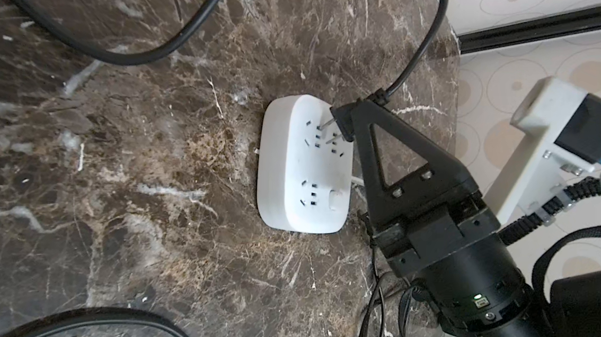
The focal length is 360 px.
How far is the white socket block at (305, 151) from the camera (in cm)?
25.2
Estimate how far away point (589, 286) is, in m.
0.201
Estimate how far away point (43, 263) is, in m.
0.159
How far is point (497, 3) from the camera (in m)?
0.660
